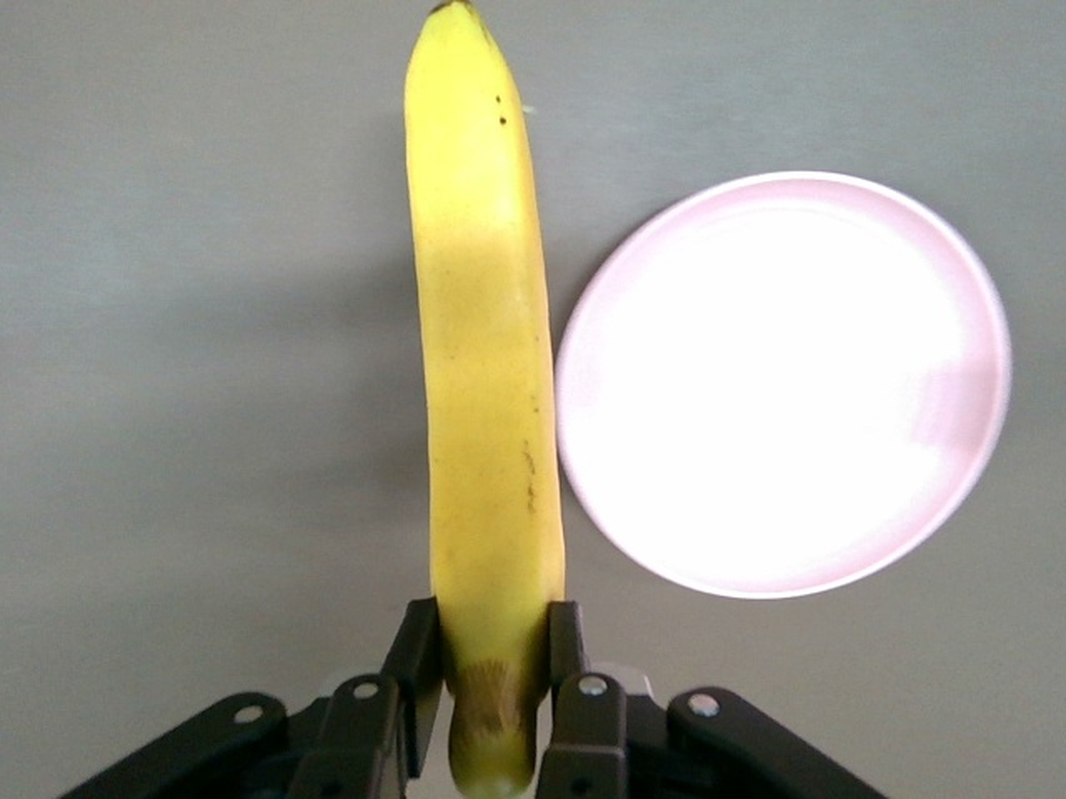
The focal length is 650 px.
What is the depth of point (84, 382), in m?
0.32
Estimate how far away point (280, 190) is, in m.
0.29
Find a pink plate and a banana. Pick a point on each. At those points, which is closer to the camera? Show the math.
Pink plate: at (783, 390), depth ~ 29.9 cm
Banana: at (497, 558), depth ~ 13.9 cm
Comparison: 13.9 < 29.9
Answer: banana
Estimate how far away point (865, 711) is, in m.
0.35
